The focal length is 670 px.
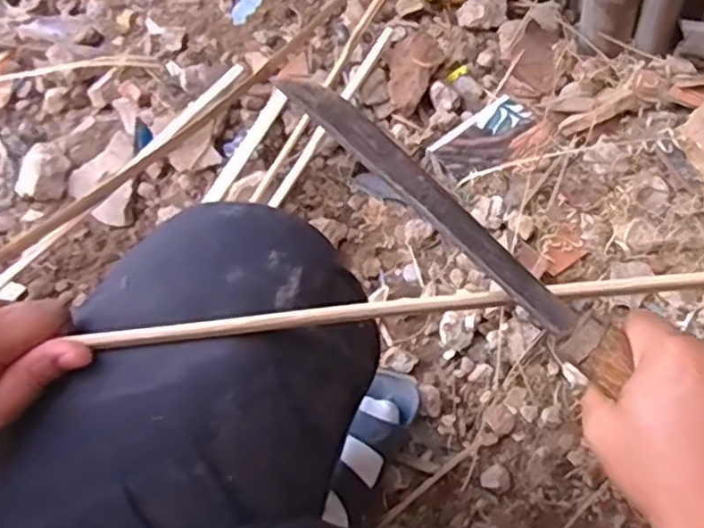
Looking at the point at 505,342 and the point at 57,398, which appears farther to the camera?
the point at 505,342

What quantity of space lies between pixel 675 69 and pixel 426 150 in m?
0.34

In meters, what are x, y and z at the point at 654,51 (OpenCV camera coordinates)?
(0.395, -0.280, 0.801)

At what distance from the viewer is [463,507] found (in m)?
0.73

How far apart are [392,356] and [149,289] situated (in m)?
0.42

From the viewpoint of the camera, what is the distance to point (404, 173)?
0.38 metres

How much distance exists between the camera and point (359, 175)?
0.91 m

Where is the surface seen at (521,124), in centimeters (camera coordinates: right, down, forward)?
(22.1, -18.0, 82.8)

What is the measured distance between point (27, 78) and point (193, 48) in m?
0.23

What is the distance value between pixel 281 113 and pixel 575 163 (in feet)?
1.25

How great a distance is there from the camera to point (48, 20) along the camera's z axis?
3.488 ft

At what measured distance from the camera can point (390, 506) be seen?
746 millimetres

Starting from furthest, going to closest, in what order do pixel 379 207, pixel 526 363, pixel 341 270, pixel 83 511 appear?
1. pixel 379 207
2. pixel 526 363
3. pixel 341 270
4. pixel 83 511

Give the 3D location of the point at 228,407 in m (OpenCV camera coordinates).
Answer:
(-0.065, 0.081, 0.409)

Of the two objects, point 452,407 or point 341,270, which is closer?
point 341,270

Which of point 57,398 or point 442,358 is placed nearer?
point 57,398

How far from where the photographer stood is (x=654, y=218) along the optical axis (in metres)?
0.76

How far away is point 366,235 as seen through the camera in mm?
889

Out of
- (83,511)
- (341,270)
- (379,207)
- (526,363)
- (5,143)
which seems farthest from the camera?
(5,143)

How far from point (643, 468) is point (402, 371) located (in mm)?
494

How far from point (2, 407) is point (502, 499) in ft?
1.65

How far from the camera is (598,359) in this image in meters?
0.34

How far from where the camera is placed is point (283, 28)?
948 millimetres
